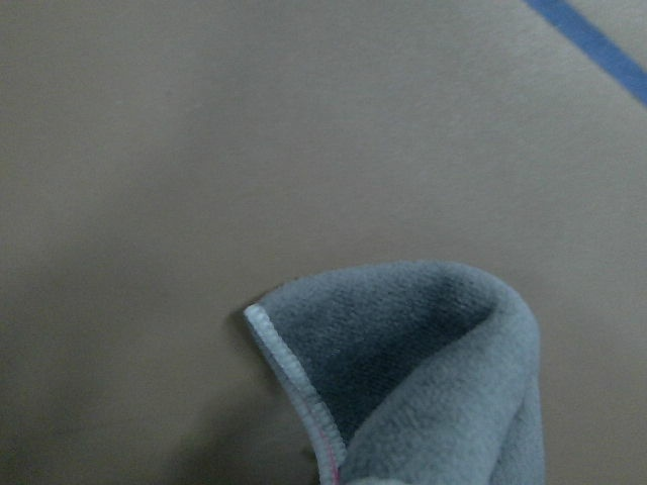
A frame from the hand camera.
Q: Under 100 millimeters from the camera, the point at (588, 106)?
A: No.
Q: Which is closer to where the photo was taken from, the point at (601, 454) or the point at (30, 159)? Reply in plain English.
A: The point at (30, 159) is closer.
Q: I'd like the distance from the camera to the point at (408, 255). Reply in plain English.
A: Around 175 millimeters.
Q: How far is the point at (111, 470) from me, looking through this camera? Reply in plain English.
A: I'd say 179 millimeters.
Q: Let me check the distance from the point at (588, 106) to the point at (111, 470). Reply in plain English.
A: About 226 millimeters apart.
